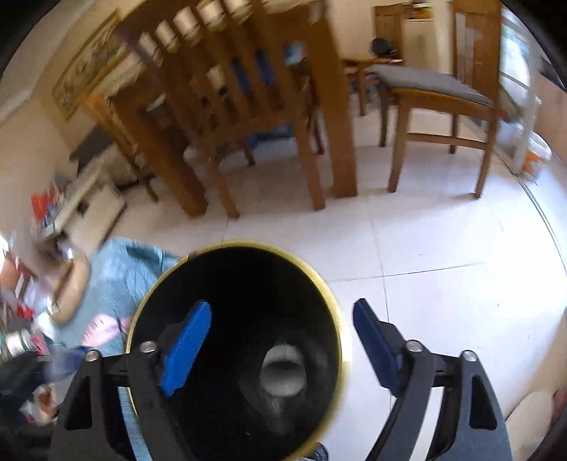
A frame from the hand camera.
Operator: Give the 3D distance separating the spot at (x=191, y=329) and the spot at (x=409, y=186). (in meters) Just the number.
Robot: 0.988
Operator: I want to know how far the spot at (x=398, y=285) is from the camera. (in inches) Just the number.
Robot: 23.8
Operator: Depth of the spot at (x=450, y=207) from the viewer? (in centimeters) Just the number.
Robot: 69.9
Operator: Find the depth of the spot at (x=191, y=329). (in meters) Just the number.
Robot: 0.093
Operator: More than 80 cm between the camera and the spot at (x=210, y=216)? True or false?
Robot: True.
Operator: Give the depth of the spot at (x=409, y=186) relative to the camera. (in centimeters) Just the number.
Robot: 81.3
